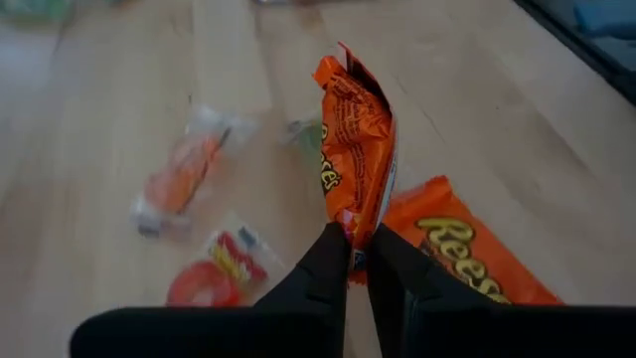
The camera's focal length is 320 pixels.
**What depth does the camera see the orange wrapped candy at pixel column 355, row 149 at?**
Close to 10.3 cm.

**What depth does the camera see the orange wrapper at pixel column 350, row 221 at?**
Close to 9.6 cm.

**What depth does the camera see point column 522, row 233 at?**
Close to 14.0 cm.

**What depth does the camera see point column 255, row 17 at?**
Close to 23.6 cm.

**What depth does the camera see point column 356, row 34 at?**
Close to 22.4 cm.

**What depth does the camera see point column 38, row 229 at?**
Close to 14.0 cm.

